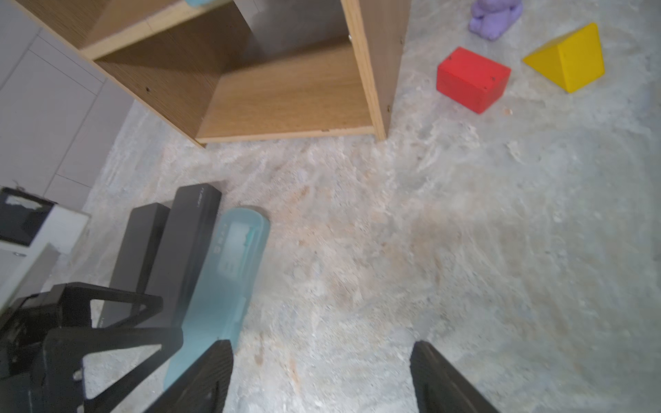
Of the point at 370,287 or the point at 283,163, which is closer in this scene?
the point at 370,287

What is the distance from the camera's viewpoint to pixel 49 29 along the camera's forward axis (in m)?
0.241

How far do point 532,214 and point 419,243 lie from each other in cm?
9.3

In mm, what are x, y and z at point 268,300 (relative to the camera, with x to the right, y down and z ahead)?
(-62, 93, 269)

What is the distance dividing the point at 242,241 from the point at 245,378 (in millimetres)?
140

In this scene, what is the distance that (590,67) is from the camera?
20.5 cm

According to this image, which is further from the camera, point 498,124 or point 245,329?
point 245,329

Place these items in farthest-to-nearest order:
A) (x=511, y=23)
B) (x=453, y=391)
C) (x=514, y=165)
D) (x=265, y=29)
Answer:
1. (x=265, y=29)
2. (x=511, y=23)
3. (x=514, y=165)
4. (x=453, y=391)

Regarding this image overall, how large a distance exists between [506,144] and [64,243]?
1.284 ft

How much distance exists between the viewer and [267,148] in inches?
13.89

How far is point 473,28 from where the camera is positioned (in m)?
0.264

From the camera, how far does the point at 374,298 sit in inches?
8.81

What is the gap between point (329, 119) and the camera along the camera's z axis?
0.290m

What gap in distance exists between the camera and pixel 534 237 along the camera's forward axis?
0.190 m

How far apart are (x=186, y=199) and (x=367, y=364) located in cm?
32.1

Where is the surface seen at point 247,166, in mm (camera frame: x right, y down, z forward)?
(-115, -70, 359)

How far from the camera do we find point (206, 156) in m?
0.411
